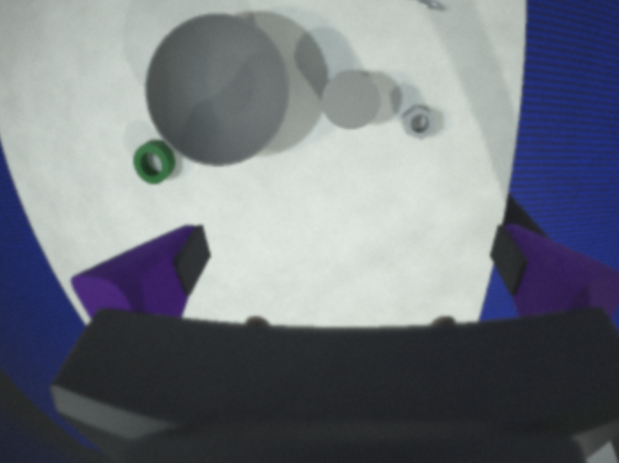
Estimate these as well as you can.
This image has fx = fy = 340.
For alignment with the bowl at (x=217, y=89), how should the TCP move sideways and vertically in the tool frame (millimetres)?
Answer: left 145 mm, up 16 mm
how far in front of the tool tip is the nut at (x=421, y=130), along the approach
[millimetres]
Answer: 263 mm
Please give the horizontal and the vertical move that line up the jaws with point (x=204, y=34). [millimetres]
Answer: left 147 mm, up 78 mm
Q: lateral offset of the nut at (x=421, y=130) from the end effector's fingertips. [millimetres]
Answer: right 77 mm
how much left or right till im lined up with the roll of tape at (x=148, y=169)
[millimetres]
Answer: left 255 mm
